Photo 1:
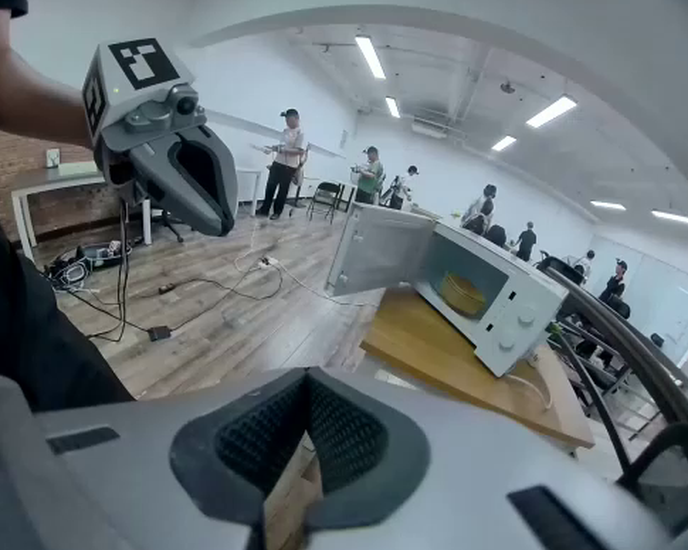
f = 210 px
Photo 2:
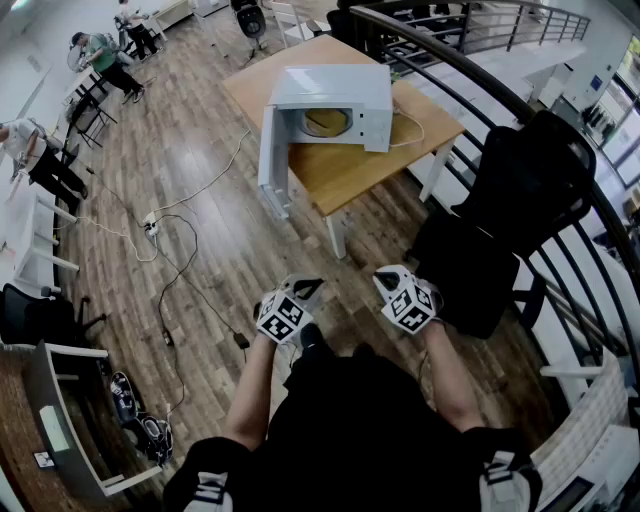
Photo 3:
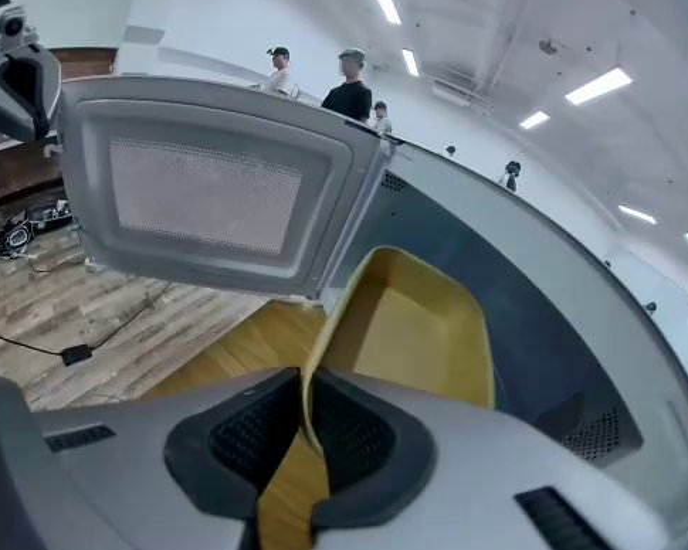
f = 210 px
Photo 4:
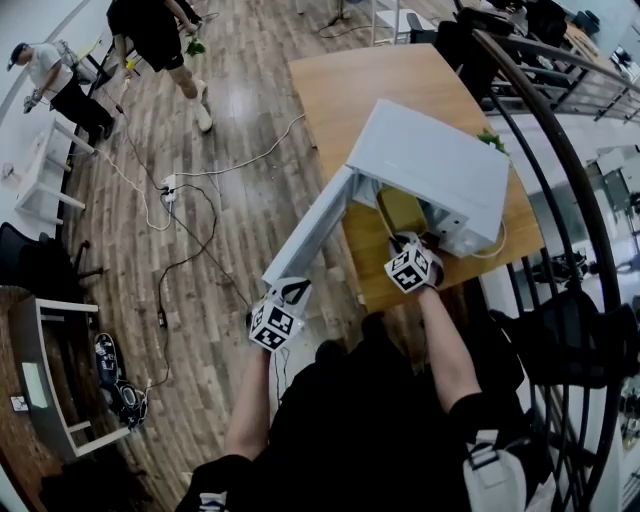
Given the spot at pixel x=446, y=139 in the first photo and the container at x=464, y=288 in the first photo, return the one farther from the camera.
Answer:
spot at pixel x=446, y=139 in the first photo
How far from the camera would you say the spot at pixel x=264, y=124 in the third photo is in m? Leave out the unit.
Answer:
0.15
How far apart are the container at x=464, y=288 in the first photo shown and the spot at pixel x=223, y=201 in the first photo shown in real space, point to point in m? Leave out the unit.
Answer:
0.70
